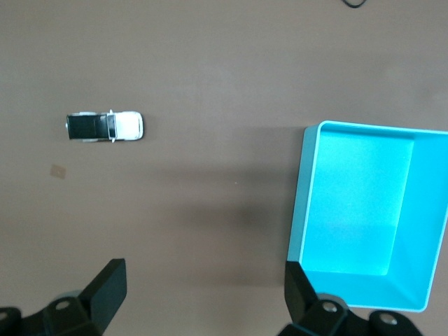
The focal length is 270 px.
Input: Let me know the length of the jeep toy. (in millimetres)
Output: approx. 136 millimetres
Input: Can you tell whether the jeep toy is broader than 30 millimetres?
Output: yes
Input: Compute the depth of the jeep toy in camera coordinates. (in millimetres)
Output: approx. 491 millimetres
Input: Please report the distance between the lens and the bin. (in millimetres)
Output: approx. 464 millimetres
